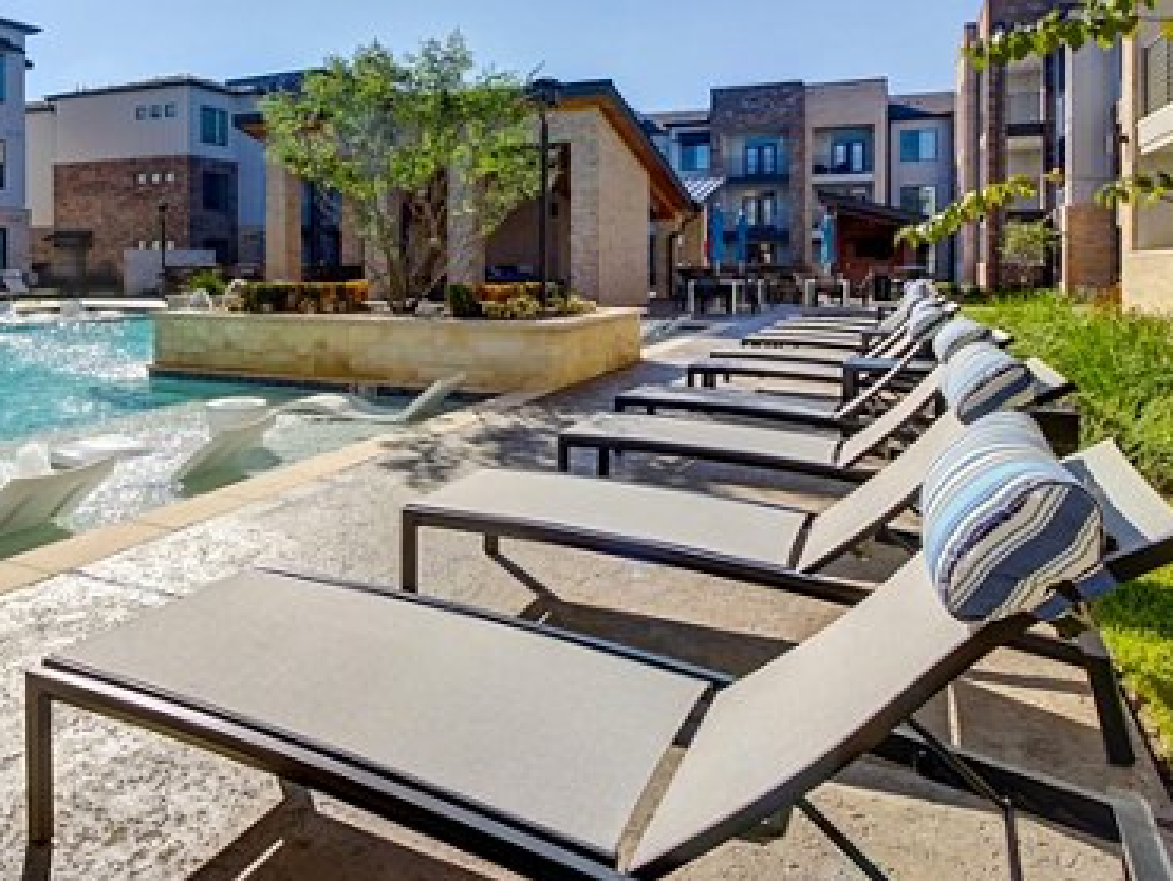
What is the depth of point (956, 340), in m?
5.20
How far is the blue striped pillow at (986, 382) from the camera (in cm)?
331.6
